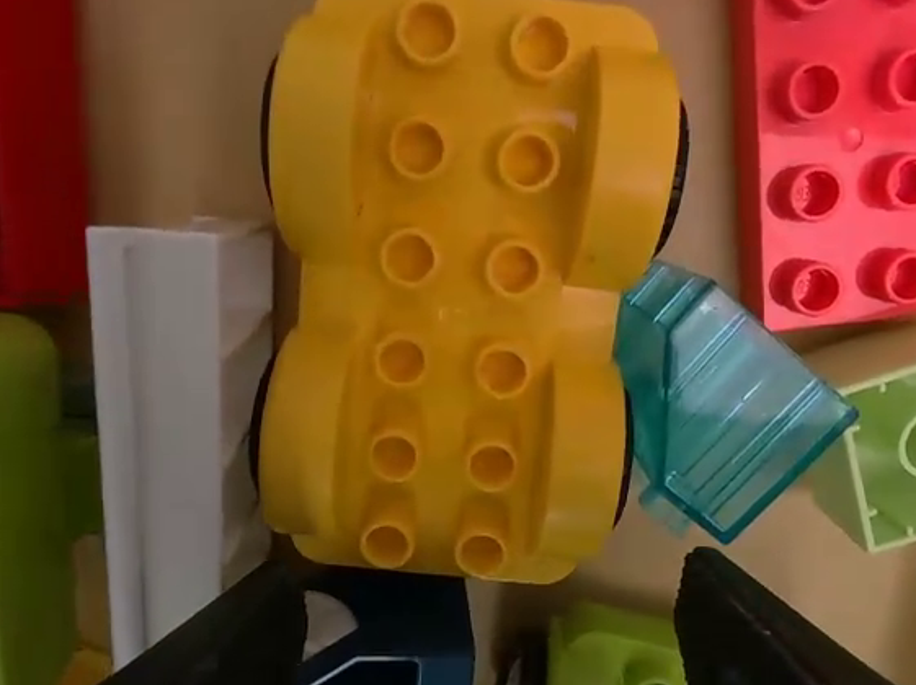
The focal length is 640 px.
The red brick @ (844, 141): offset from the fingertips, in the hand frame in centimeters? Roughly is fine.
Right: 6 cm, up: 6 cm, forward: 4 cm
